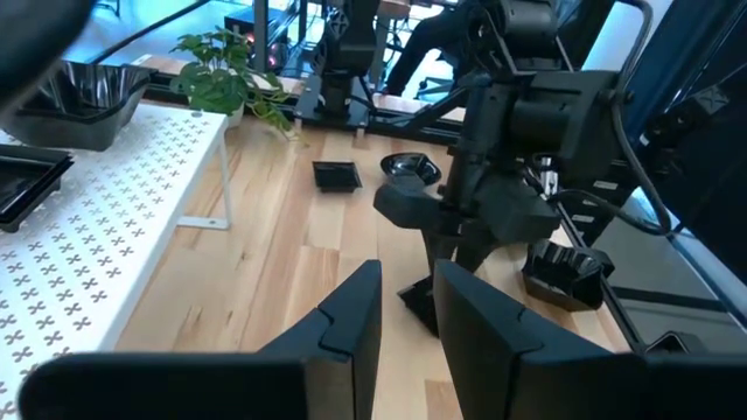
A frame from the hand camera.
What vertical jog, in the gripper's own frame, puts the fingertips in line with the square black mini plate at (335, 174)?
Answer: For the arm to point straight at the square black mini plate at (335, 174), its up/down shift in the tool frame is 7.5 centimeters down.
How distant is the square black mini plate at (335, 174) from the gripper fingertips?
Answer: From the end effector fingertips to the square black mini plate at (335, 174) it is 43.9 centimeters.
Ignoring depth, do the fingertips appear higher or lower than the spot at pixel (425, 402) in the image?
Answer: The fingertips are higher in the image.
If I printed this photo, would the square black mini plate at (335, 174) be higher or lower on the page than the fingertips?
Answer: In the photo, the square black mini plate at (335, 174) appears higher than the fingertips.
